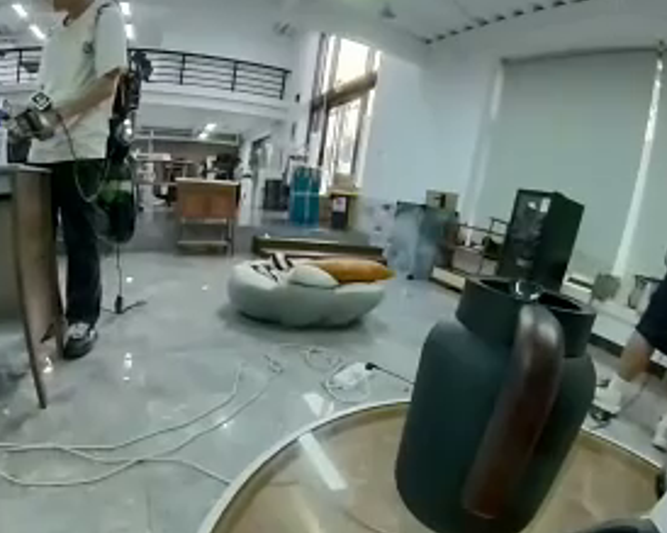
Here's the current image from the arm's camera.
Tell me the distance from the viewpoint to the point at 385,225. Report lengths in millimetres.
4549

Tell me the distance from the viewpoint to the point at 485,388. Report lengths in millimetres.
206

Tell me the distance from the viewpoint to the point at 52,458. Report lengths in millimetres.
790

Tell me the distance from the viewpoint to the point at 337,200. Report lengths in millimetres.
5569

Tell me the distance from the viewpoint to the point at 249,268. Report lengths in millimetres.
2075

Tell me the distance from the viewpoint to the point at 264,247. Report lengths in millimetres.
3937

